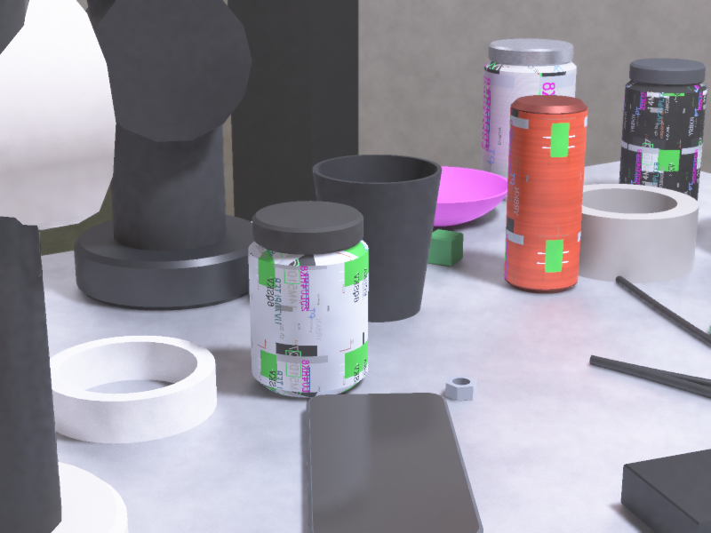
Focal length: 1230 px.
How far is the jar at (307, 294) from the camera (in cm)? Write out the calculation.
Actual size ≈ 11.4 cm
Endpoints: (307, 201), (307, 397)
Size in pixels = 397 − 201 = 196 px
Distance from the camera = focal length × actual size ÷ size in pixels = 1230 × 11.4 ÷ 196 = 71.5 cm
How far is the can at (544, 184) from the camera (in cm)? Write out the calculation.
Actual size ≈ 13.8 cm
Endpoints: (540, 293), (549, 95)
Size in pixels = √((549 − 540)² + (293 − 95)²) = 198 px
Distance from the camera = focal length × actual size ÷ size in pixels = 1230 × 13.8 ÷ 198 = 85.7 cm
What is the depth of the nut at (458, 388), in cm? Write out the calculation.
Actual size ≈ 1.7 cm
Endpoints: (445, 388), (475, 388)
Size in pixels = 475 − 445 = 30 px
Distance from the camera = focal length × actual size ÷ size in pixels = 1230 × 1.7 ÷ 30 = 69.7 cm
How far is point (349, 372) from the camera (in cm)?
69.9
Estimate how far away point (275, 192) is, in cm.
256.2
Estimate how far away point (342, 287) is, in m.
0.680
